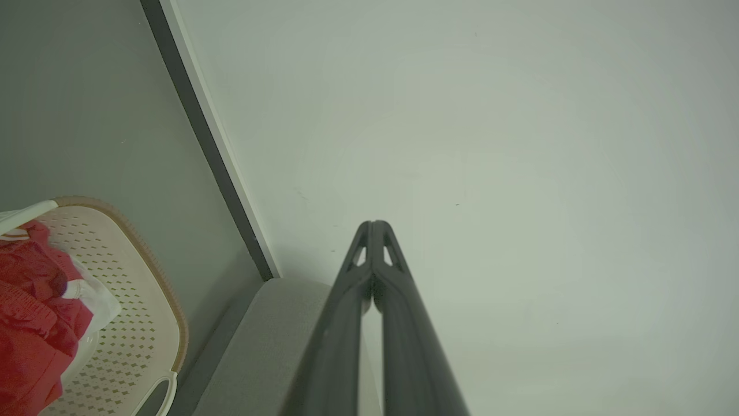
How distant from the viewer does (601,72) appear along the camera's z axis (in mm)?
489

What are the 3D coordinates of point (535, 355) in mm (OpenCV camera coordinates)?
(592, 484, 983)

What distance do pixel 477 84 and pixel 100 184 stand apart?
0.688m

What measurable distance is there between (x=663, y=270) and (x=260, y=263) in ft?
3.724

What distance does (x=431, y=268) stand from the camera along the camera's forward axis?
80.4 centimetres

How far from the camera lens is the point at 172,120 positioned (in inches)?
22.74

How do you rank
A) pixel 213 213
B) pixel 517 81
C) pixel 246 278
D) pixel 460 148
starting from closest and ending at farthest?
1. pixel 517 81
2. pixel 460 148
3. pixel 213 213
4. pixel 246 278

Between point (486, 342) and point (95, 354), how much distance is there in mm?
1030

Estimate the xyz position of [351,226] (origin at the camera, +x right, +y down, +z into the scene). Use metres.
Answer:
(-0.052, 0.013, 0.746)

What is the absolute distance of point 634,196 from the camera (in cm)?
61.6

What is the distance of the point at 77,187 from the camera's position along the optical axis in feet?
1.328

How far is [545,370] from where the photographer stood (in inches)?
40.46

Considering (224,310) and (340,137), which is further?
(224,310)

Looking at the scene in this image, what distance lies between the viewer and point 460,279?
81.6 cm

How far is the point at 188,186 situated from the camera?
62.5cm

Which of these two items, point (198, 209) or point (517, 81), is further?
point (198, 209)

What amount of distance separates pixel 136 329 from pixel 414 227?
23.33 inches

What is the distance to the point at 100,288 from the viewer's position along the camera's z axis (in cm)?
37.5

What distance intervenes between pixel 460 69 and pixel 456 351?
0.922 meters

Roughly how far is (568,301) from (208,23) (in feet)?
3.715

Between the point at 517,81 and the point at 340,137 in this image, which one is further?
the point at 340,137

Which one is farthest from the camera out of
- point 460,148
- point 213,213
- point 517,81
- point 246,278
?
point 246,278

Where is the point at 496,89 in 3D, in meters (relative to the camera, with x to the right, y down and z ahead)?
(0.242, -0.253, 0.529)
